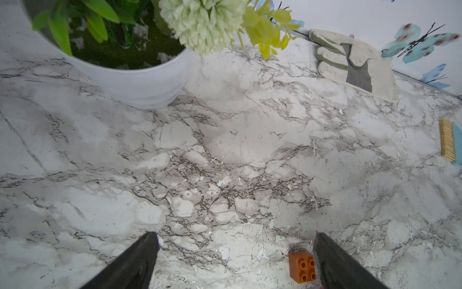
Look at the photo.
Fingers up or down in cam image for the square orange studded plastic brick = down
sideways move to the flower pot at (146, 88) = left: 0.082 meters
the square orange studded plastic brick side relative to gripper (left/right) = right
the square orange studded plastic brick ahead of fingertips along the gripper's pointing direction = 0.083 meters
